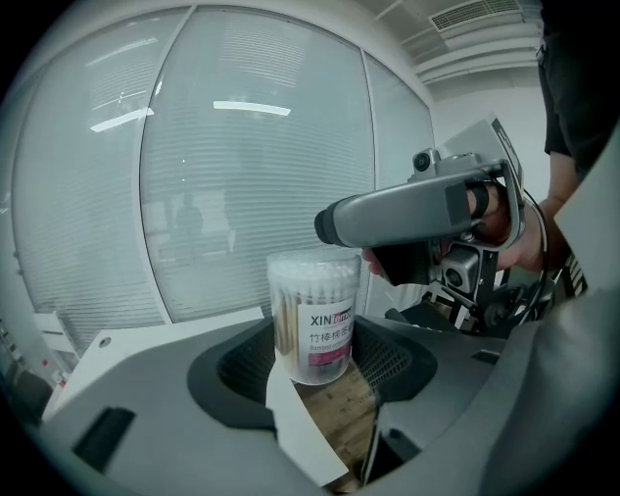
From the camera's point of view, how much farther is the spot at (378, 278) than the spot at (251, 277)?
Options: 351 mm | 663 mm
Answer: 351 mm
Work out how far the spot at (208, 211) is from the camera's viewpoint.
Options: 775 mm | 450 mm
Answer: 450 mm
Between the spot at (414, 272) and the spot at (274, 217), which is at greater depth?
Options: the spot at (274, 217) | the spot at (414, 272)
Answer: the spot at (274, 217)
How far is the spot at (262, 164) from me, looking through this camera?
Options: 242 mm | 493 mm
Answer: 493 mm
